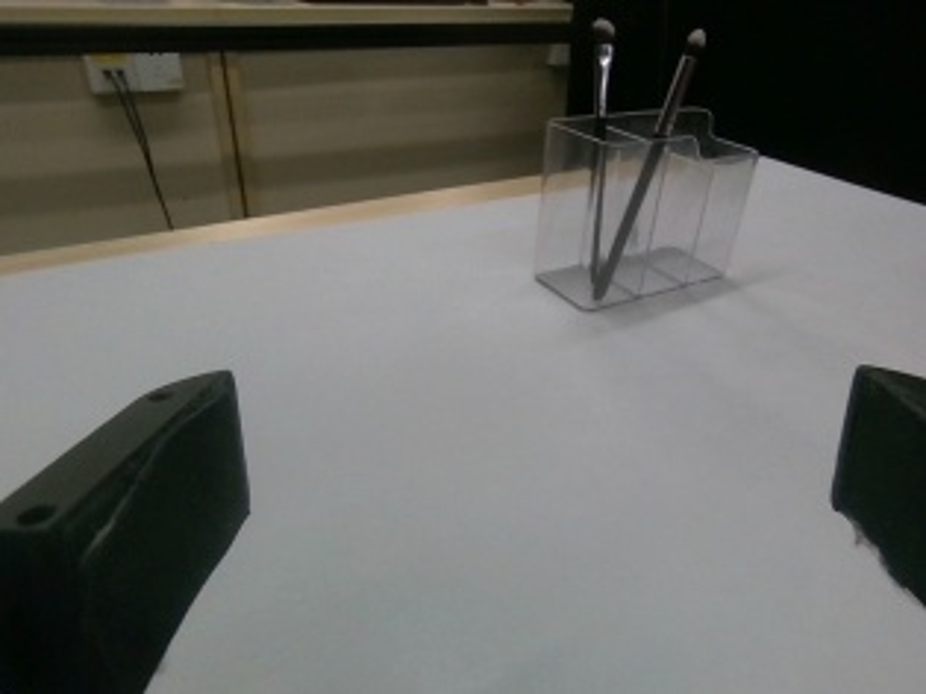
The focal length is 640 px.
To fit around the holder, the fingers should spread 0.131m.
